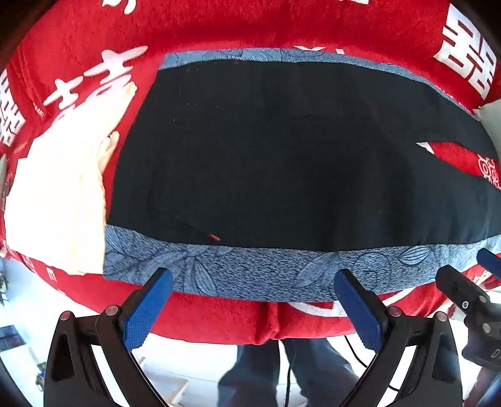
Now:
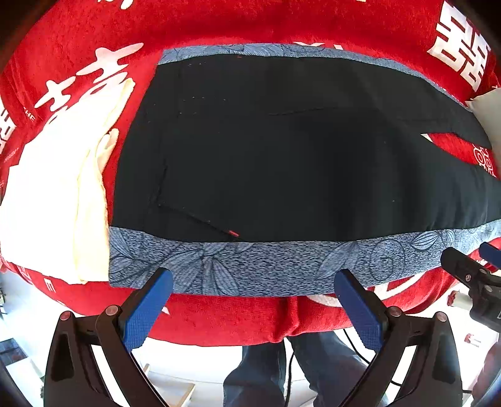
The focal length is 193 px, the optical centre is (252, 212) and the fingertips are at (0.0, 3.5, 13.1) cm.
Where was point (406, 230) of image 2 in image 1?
[394, 244]
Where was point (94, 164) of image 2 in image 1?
[95, 165]
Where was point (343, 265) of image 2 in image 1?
[321, 275]
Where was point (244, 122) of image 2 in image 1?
[235, 128]
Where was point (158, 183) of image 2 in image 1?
[150, 186]
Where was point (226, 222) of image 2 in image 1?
[209, 226]
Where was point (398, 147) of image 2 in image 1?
[391, 157]
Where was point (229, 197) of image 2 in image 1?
[213, 202]
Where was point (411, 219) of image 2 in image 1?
[399, 232]
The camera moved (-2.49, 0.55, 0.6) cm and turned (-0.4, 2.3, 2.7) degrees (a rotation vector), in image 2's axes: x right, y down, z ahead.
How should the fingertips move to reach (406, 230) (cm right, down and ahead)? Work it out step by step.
In image 1: (394, 244)
Lens distortion: too large to triangulate
Depth by eye ≈ 16.3 cm
Right of the camera ≈ 17.1 cm
Down from the camera ≈ 2.0 cm
From the fingertips = (right, down, depth) − fingertips = (17.1, 2.0, 16.3) − (0.0, 3.5, 13.1) = (17.1, -1.5, 3.2) cm
Between the fingers? no
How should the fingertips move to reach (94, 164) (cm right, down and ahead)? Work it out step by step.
In image 1: (95, 165)
Lens distortion: too large to triangulate
Depth by eye ≈ 18.6 cm
Right of the camera ≈ -21.0 cm
Down from the camera ≈ -6.4 cm
From the fingertips = (right, down, depth) − fingertips = (-21.0, -6.4, 18.6) − (0.0, 3.5, 13.1) = (-21.0, -9.9, 5.5) cm
Between the fingers? no
